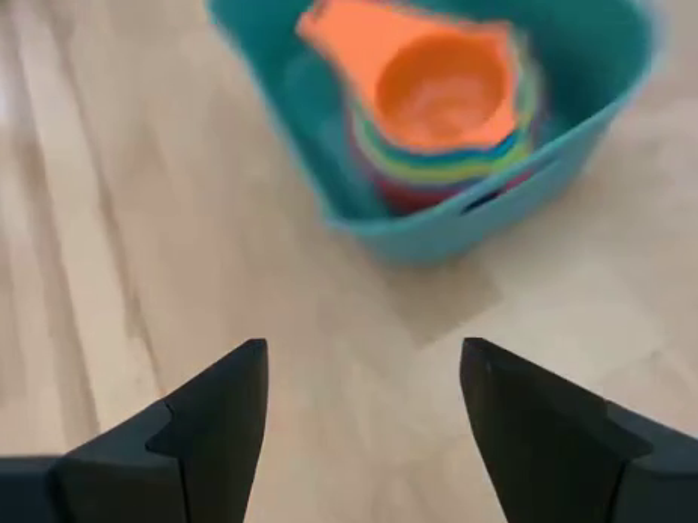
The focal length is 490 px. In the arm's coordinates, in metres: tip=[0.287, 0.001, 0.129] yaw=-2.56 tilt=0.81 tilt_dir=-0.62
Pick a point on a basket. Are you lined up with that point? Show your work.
Basket: at (590, 35)
Going straight down, the gripper lands at: (440, 415)
Gap right in the image ≈ 0.082 m
Gap up in the image ≈ 0.147 m
Image right, in the arm's axes = (cos(yaw), sin(yaw)) = (cos(-2.56), sin(-2.56)) = (-0.836, -0.549)
Image up, in the arm's axes = (-sin(yaw), cos(yaw)) = (0.549, -0.836)
Move = gap right × image right + gap up × image up = 0.082 × (-0.836, -0.549) + 0.147 × (0.549, -0.836) = (0.012, -0.168) m
Target = tip + move = (0.287, 0.001) + (0.012, -0.168) = (0.299, -0.167) m
Distance to move = √(0.012² + (-0.168)²) = 0.168 m
Lined up (within 0.02 m)? 0.168 ≥ 0.02, so no
